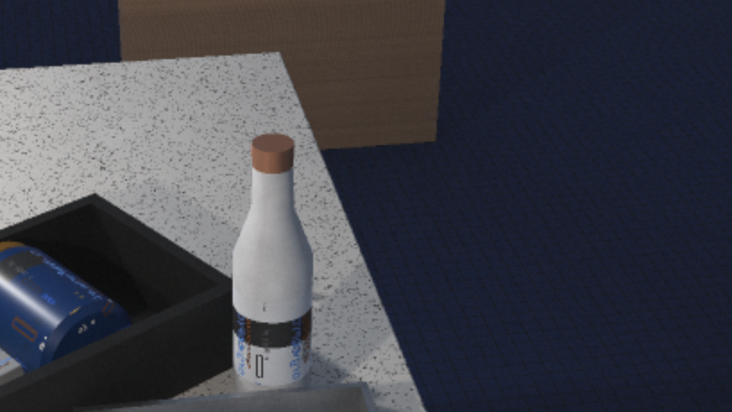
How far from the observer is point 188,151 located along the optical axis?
1.547 meters

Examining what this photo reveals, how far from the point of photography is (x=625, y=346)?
98.28 inches

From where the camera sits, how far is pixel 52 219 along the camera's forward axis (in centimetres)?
127.3

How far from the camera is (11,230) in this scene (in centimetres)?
125.3

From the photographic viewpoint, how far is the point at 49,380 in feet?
3.542

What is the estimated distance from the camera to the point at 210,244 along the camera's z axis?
138.9 cm
